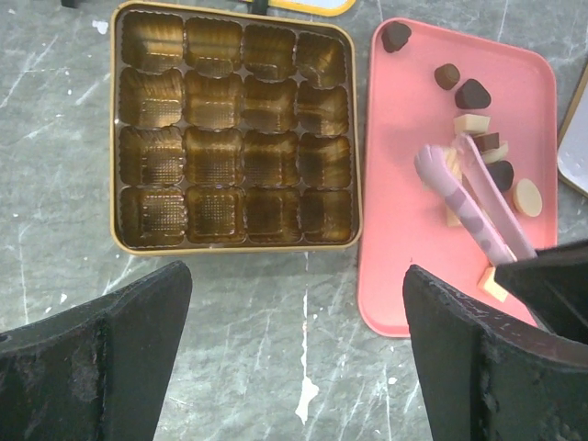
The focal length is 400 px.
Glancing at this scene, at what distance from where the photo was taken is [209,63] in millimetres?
321

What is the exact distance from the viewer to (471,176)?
0.273 m

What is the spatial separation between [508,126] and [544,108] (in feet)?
0.181

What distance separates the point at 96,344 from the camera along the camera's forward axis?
0.284 feet

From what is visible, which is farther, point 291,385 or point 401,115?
point 401,115

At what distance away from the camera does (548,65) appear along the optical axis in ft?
1.384

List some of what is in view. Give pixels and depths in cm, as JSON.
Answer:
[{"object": "pink tray", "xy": [401, 230], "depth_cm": 37.5}, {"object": "gold box", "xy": [235, 247], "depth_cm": 28.6}]

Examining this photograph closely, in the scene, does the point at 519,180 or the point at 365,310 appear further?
the point at 519,180

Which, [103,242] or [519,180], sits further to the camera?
[519,180]

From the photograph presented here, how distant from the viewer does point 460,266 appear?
15.16 inches

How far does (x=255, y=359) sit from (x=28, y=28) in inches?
12.76

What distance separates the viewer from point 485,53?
417 millimetres

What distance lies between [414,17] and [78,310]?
423 mm

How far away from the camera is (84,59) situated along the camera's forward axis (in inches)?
12.92

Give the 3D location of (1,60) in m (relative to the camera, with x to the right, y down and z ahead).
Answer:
(-0.226, -0.124, 0.315)

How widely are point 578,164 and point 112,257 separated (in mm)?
489

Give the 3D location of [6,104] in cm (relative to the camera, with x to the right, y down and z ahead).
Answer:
(-22.1, -9.0, 31.3)

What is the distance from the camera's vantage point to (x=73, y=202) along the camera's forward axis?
0.317 m
